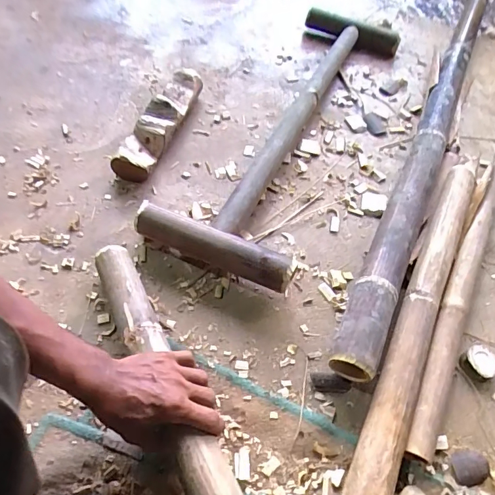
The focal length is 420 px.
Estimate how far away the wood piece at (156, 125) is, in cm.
84.7
